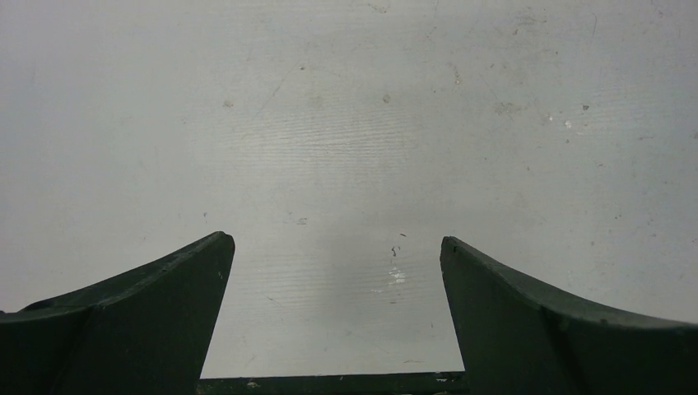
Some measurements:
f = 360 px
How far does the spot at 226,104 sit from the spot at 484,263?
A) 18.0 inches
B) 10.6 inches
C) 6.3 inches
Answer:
B) 10.6 inches
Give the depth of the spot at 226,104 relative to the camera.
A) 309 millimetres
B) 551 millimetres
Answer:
A) 309 millimetres
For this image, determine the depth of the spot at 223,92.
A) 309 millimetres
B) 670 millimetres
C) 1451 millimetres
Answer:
A) 309 millimetres
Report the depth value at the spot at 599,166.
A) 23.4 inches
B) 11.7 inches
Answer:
B) 11.7 inches
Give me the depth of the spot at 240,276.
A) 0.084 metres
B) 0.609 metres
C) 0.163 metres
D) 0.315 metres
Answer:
D) 0.315 metres
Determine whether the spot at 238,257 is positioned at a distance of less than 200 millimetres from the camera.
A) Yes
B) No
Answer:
B) No
